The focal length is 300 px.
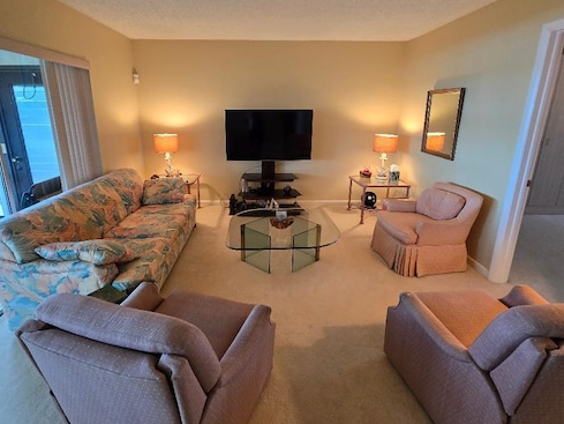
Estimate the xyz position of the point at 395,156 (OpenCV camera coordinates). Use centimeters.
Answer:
(183, -92, 497)

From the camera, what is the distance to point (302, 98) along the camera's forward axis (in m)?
4.61

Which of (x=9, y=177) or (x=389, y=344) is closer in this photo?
(x=389, y=344)

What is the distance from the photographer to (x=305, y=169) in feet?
16.3

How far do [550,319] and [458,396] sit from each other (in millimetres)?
572

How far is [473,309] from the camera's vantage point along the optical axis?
1790 millimetres

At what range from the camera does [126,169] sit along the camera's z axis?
3756mm

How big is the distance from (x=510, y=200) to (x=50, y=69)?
4.37 m

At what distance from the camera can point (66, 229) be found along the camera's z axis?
233cm

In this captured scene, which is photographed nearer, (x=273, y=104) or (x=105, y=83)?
(x=105, y=83)

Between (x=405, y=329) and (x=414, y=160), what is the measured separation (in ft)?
10.7

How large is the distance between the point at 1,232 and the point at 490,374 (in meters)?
2.75

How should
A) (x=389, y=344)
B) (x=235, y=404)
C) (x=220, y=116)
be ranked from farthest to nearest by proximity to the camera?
(x=220, y=116)
(x=389, y=344)
(x=235, y=404)

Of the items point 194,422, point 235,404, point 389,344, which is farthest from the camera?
point 389,344

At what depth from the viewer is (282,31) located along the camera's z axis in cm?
383

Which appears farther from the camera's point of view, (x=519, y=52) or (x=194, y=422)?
(x=519, y=52)

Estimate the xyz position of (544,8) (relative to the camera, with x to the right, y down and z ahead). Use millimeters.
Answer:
(2018, -1568, 2321)

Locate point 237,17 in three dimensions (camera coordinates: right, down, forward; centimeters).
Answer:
(-50, -215, 323)

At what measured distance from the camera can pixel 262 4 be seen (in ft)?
9.23

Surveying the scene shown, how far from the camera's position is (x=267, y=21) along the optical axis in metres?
3.37

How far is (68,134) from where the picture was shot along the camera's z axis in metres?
3.05

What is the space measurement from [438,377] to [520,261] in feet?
8.28

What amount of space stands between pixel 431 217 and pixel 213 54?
3657mm
